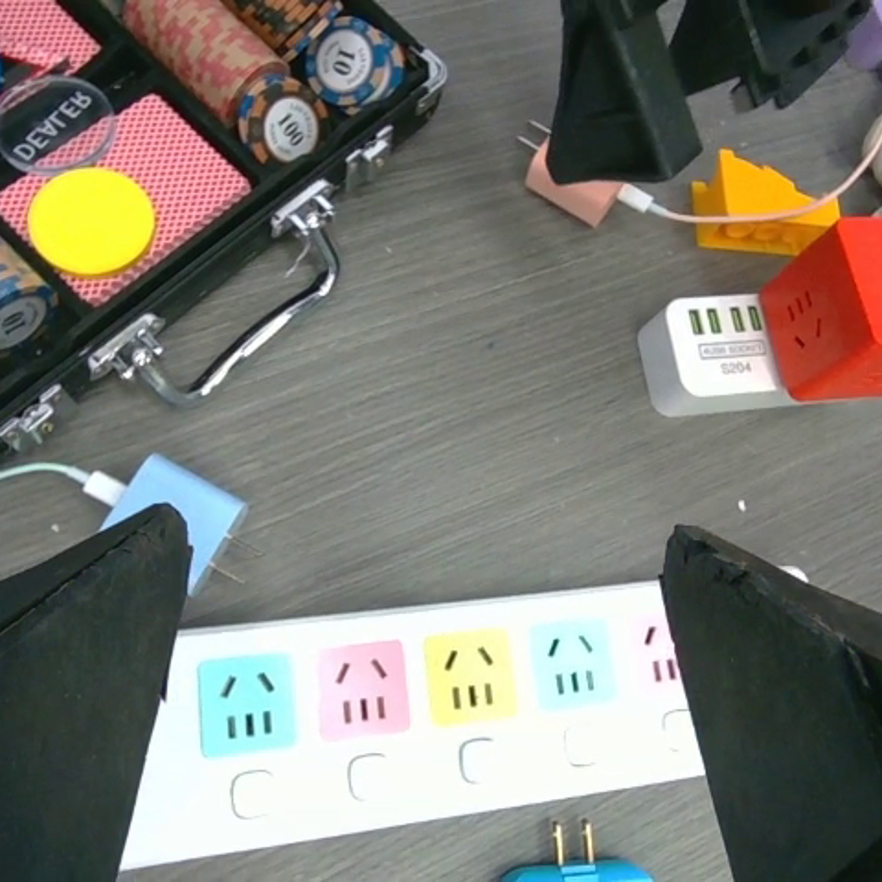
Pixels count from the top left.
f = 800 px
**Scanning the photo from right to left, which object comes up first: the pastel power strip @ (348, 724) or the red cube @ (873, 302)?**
the red cube

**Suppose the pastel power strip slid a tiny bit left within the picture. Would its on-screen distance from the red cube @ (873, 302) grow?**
yes

